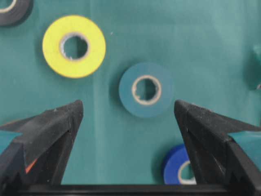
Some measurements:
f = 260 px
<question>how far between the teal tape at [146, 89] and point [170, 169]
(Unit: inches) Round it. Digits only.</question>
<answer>4</answer>
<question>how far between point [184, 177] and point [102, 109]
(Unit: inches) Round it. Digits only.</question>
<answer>6</answer>
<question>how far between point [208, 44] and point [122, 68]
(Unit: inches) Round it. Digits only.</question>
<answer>5</answer>
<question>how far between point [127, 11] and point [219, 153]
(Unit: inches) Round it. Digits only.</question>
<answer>11</answer>
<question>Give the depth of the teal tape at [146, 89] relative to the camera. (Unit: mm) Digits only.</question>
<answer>351</answer>
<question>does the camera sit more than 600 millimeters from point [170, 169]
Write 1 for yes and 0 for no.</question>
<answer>0</answer>
